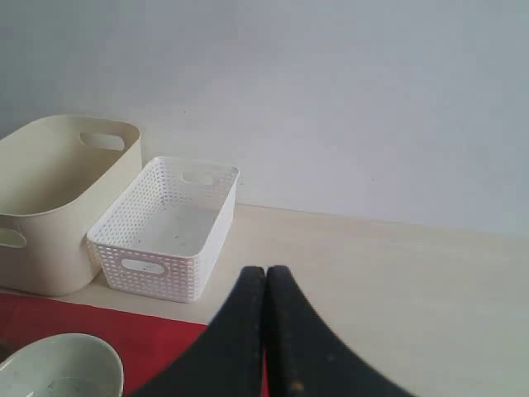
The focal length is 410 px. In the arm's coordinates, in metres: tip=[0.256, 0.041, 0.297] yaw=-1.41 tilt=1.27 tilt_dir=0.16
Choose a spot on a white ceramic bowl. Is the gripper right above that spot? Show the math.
White ceramic bowl: pixel (67, 364)
Going straight down, the gripper lands: below the image
Gap right in the image: about -0.194 m
Gap up in the image: about 0.146 m
Image right, in the arm's axes = (cos(yaw), sin(yaw)) = (cos(-1.41), sin(-1.41)) = (0.160, -0.987)
Image up, in the arm's axes = (-sin(yaw), cos(yaw)) = (0.987, 0.160)
Move = gap right * image right + gap up * image up = -0.194 * (0.160, -0.987) + 0.146 * (0.987, 0.160) = (0.113, 0.215) m
Target = tip + move = (0.256, 0.041) + (0.113, 0.215) = (0.369, 0.256) m
Length of the move = sqrt(0.113^2 + 0.215^2) = 0.243 m
Lined up (within 0.02 m)? 0.243 >= 0.02, so no
